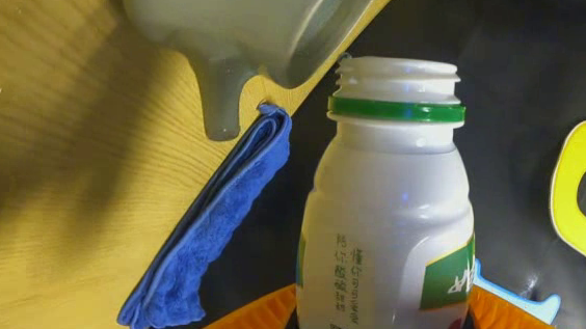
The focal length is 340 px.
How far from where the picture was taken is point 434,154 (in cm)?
7.6

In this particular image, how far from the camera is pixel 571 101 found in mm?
464

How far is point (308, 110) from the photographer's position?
498 mm

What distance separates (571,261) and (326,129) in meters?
0.519

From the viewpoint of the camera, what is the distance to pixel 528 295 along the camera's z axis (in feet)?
1.344

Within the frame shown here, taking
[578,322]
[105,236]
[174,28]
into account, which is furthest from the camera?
[578,322]

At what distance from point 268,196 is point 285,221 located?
47 millimetres

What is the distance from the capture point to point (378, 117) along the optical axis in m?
0.075

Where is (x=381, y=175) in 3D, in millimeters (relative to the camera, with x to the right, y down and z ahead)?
(21, 3, 77)

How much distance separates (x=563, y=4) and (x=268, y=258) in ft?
2.496

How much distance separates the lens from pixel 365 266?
0.076 m

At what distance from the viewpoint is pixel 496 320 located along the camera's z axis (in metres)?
0.086

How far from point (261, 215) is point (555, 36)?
0.658 meters

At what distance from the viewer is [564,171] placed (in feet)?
1.416

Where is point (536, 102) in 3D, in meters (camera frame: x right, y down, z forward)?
(0.435, -0.126, 0.468)

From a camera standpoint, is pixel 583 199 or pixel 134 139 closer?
pixel 134 139

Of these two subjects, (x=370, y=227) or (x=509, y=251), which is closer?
(x=370, y=227)

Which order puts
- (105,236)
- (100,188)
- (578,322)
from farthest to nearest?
(578,322)
(105,236)
(100,188)

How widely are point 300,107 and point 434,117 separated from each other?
0.436m

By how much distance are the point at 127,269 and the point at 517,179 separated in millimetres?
536

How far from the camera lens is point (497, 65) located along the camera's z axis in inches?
19.76

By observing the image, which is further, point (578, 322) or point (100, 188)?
point (578, 322)

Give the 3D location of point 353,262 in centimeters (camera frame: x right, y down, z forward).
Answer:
(1.4, 2.8, 7.8)
